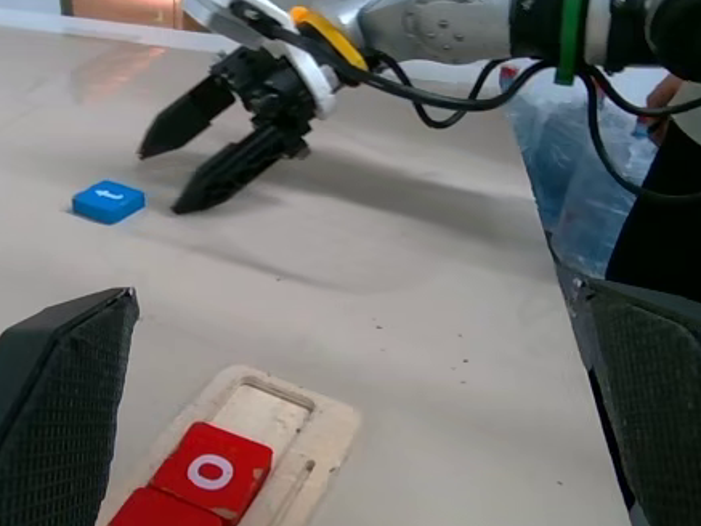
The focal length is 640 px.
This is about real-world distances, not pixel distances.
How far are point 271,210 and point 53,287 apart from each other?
0.14 metres

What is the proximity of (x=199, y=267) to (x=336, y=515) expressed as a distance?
158 millimetres

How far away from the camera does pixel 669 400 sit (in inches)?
3.14

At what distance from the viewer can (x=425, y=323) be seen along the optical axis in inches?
11.86

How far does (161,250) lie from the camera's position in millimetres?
327

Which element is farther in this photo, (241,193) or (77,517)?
(241,193)

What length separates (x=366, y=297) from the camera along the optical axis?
314 millimetres

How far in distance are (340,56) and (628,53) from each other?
15.4 centimetres

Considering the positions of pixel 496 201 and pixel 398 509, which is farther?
pixel 496 201

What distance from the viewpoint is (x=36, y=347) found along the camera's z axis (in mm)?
71

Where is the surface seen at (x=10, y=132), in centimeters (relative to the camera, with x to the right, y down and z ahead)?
(-24.8, -9.6, 44.2)

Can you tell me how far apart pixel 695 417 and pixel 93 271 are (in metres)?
0.28

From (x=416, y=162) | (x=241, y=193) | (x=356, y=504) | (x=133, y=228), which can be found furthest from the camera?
(x=416, y=162)

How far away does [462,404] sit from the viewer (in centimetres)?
25.4

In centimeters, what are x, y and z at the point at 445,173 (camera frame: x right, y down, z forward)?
(6.8, -6.5, 46.6)

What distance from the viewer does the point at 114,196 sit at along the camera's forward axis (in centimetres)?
35.3

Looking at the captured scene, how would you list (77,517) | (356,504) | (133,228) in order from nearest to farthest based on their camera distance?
(77,517) → (356,504) → (133,228)

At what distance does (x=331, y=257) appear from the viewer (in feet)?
1.13

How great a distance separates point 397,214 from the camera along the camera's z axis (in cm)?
40.1

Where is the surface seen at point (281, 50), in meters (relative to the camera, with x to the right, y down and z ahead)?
(-0.040, -0.121, 0.359)

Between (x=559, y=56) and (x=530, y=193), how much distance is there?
0.12 metres

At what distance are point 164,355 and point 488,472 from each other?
0.14 metres

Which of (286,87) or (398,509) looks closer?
(398,509)
